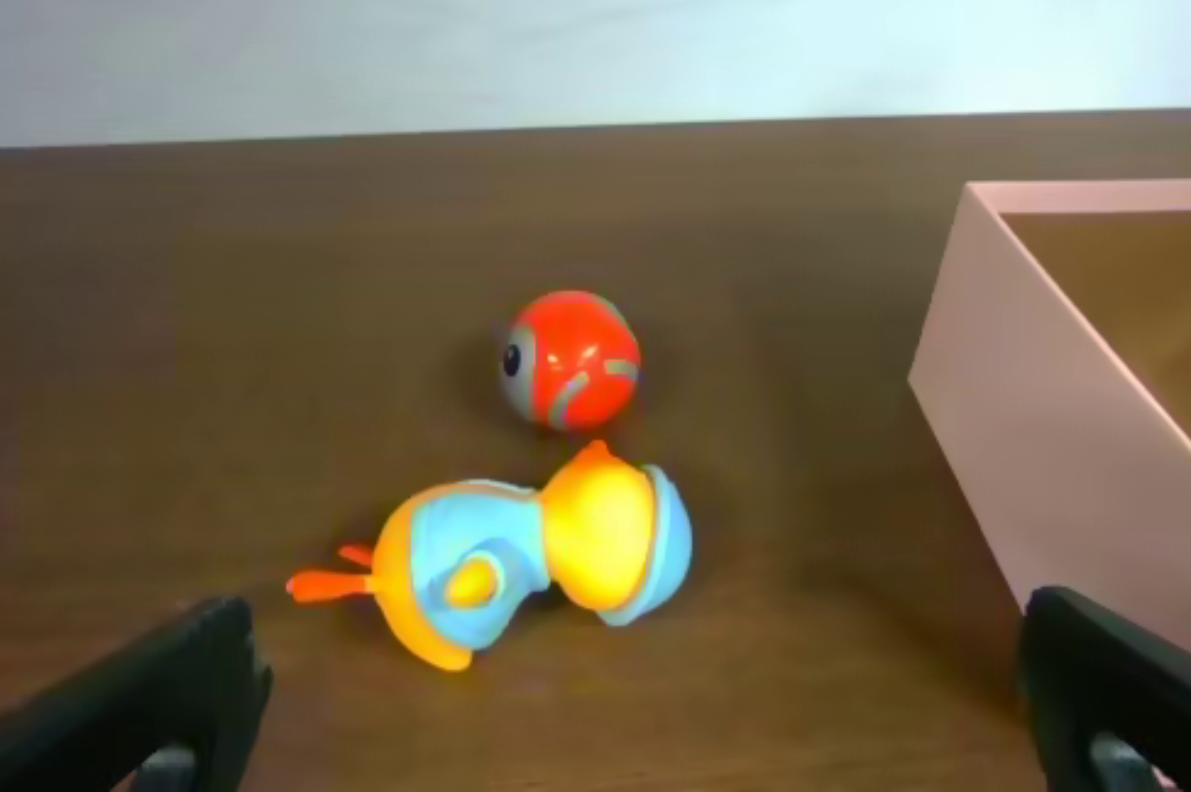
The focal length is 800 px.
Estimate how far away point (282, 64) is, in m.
0.567
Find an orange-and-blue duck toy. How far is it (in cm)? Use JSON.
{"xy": [517, 561], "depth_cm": 24.0}
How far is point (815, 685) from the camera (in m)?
0.254
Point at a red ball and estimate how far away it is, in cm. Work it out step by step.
Location: (573, 363)
Edge pixels: (502, 360), (639, 360)
Size in the image = 639 − 502 = 137 px
Real size ≈ 5.5 cm
Distance from the camera = focal length × real size ÷ size in the image = 800 × 5.5 ÷ 137 = 32.1 cm
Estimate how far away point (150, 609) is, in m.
0.274
